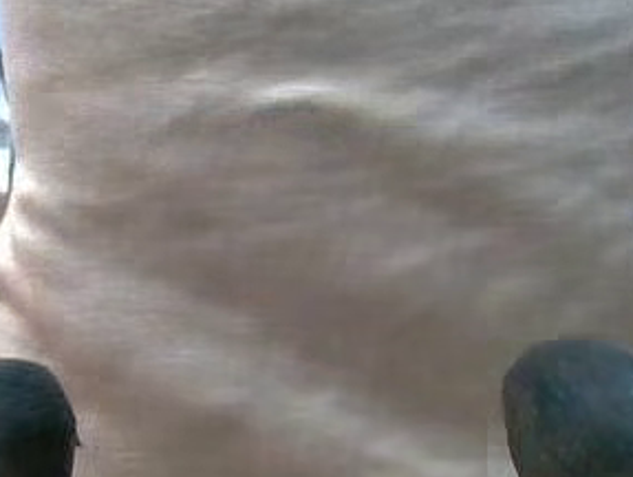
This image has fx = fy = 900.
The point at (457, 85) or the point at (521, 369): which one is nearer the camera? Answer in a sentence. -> The point at (521, 369) is nearer the lens.
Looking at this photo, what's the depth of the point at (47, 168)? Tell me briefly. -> About 0.341 m from the camera.
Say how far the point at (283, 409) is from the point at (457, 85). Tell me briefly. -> About 0.147 m apart.
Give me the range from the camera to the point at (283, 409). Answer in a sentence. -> That's 0.374 m.
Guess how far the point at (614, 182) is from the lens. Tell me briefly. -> Around 0.357 m.
